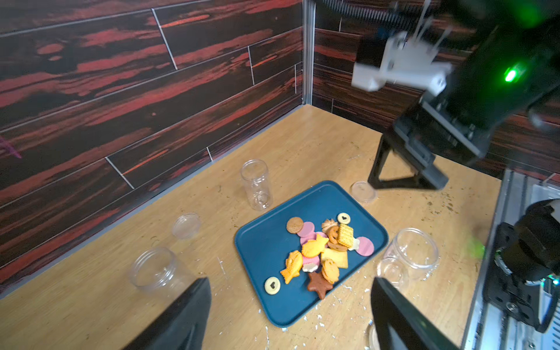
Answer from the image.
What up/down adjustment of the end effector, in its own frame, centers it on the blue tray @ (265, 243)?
It's 244 millimetres down in the gripper's frame.

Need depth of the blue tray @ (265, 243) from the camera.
About 452 millimetres from the camera.

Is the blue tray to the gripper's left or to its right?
That's left.

